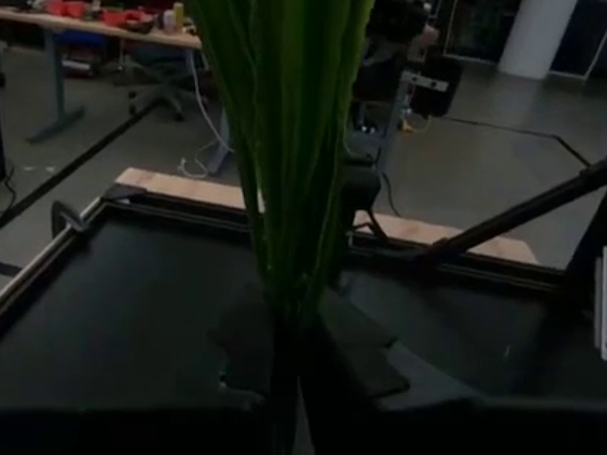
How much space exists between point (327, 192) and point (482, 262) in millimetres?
769

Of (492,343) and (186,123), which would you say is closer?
(492,343)

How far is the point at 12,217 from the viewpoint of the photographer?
2203mm

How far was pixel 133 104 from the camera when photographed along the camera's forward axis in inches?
151.30

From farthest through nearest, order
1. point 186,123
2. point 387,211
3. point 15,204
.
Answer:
point 186,123 > point 387,211 > point 15,204

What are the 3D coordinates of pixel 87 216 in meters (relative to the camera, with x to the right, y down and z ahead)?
(-0.335, -0.017, 0.708)

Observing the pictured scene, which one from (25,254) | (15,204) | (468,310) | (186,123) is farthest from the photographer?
(186,123)

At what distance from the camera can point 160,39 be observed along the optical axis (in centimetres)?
264.7

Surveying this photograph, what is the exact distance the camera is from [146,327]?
55.5 centimetres

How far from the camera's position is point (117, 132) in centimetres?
336.2

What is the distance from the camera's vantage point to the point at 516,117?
517.2 cm

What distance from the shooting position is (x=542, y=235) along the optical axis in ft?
9.696

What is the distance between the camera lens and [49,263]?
1.979 feet

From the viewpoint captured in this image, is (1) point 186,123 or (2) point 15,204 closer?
(2) point 15,204

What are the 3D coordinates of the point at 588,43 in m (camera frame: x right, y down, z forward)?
(3.408, -2.221, 6.123)

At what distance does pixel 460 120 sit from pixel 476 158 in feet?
3.383

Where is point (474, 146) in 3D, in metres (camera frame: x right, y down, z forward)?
(1.437, -0.685, 4.237)

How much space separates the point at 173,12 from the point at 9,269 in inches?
70.14

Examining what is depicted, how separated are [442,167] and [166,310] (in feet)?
11.128

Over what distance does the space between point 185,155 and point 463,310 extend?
276.9 cm

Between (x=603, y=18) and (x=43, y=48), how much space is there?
254.32 inches

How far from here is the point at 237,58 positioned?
80 mm

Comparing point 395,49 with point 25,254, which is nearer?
point 395,49
